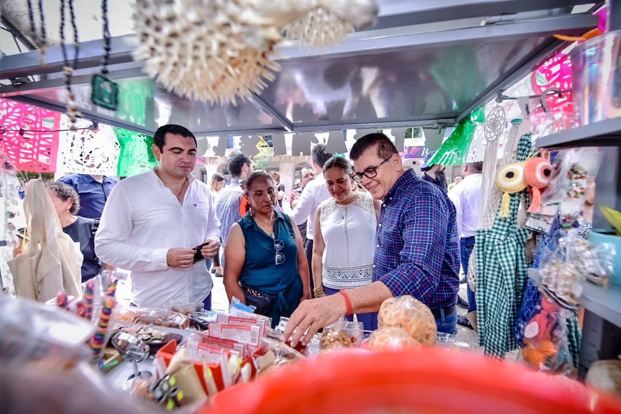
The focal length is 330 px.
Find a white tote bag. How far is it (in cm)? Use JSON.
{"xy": [45, 251], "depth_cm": 114.7}
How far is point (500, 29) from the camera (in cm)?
63.0
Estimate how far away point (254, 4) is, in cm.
35.8
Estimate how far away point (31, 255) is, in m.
1.126
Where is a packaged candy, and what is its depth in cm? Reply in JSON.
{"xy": [154, 317], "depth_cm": 97.1}
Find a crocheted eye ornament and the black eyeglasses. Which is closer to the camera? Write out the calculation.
Crocheted eye ornament: pixel (510, 183), depth ≈ 102.1 cm
Black eyeglasses: pixel (369, 172), depth ≈ 113.9 cm
Compare the depths: 102.1 < 113.9
Answer: crocheted eye ornament
